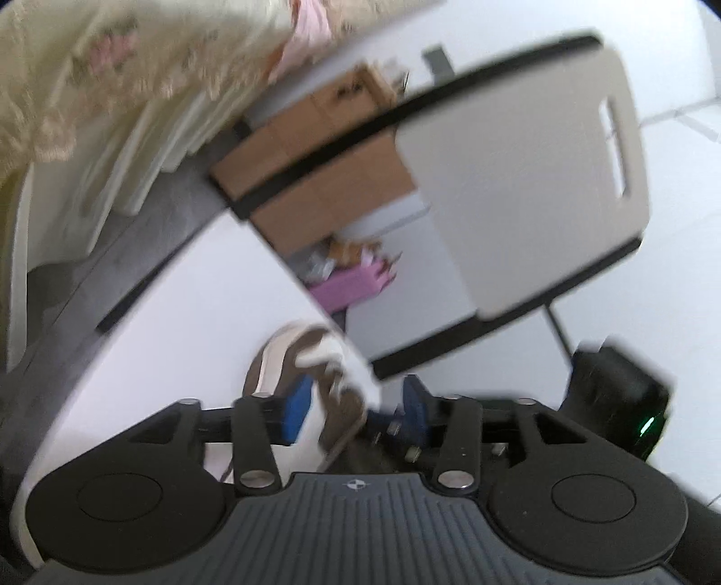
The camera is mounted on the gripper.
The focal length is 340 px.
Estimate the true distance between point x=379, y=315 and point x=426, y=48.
around 1047 millimeters
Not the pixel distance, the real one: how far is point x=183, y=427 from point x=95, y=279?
around 660 millimeters
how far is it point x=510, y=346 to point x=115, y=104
around 935 millimeters
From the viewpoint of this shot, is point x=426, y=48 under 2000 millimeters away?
yes
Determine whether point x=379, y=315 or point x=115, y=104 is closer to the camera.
point x=115, y=104
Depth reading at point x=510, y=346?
around 835 millimeters
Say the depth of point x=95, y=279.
around 526 millimeters
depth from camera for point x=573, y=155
around 325 millimeters
